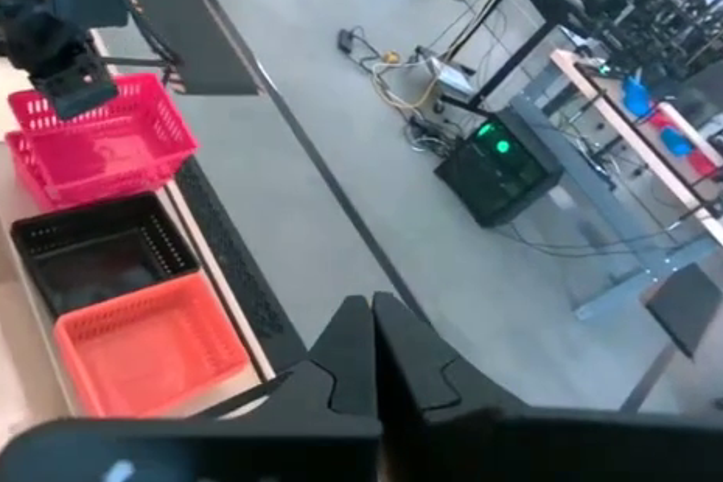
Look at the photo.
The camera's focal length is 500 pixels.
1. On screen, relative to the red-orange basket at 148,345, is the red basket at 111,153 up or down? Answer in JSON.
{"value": "up"}
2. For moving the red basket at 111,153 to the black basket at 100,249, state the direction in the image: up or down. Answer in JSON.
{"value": "down"}
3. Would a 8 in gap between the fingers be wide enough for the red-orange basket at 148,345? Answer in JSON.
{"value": true}
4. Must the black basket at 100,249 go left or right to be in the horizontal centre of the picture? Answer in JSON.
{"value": "right"}
